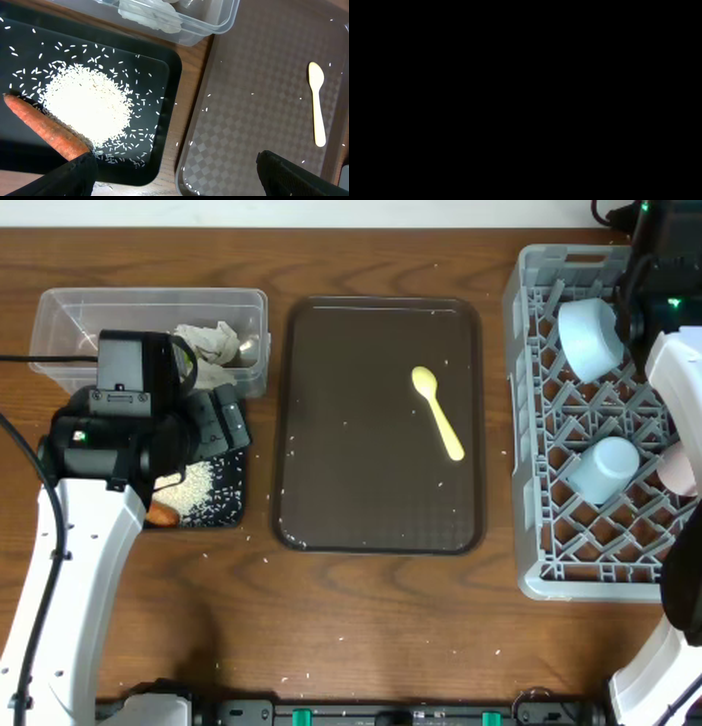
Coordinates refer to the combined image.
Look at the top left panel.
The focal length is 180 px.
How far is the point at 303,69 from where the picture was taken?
0.332 metres

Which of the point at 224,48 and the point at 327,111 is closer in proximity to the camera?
the point at 224,48

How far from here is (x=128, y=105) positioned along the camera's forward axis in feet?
0.862

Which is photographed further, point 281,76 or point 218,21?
point 281,76

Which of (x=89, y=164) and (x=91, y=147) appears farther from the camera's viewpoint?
(x=91, y=147)

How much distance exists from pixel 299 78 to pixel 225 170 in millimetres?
221

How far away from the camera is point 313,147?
0.335 m

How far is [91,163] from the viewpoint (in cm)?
8.9

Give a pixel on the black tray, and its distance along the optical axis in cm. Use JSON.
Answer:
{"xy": [164, 71], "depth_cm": 27.6}

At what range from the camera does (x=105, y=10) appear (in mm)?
226

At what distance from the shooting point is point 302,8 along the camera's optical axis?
332 mm

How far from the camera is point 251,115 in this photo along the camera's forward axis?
12.11 inches

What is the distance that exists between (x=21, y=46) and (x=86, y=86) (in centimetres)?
9.7

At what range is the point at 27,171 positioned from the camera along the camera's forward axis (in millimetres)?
212

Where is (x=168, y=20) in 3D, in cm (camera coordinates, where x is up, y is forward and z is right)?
(8.9, 20.2, -0.8)

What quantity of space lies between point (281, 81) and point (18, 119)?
41.7 cm

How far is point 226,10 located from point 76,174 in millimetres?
206

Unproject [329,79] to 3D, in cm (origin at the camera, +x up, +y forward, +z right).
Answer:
(3.8, 34.4, 30.2)
